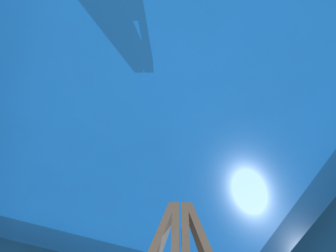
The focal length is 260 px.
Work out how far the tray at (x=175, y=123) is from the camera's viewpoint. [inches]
Approximately 5.8 inches.

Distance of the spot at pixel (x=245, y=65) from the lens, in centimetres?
Maybe 13.1 centimetres.

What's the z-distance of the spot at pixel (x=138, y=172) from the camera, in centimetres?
Estimated at 16.4 centimetres.

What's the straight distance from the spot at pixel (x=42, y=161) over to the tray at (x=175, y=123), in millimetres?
It's about 88 millimetres.

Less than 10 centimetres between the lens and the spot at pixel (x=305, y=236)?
no

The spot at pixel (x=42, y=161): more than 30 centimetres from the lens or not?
no

